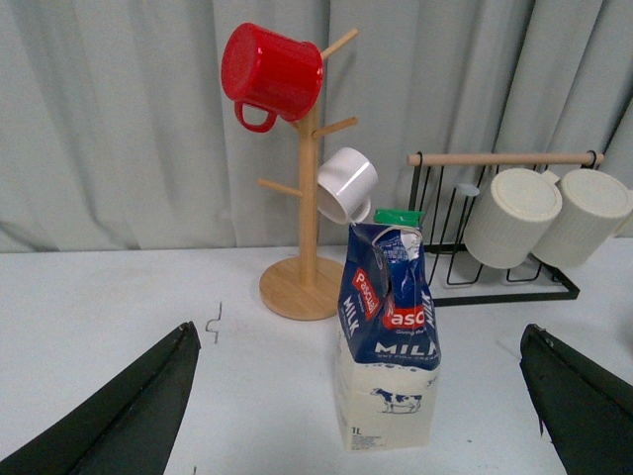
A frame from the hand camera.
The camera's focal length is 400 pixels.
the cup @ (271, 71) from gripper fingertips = 0.288 meters
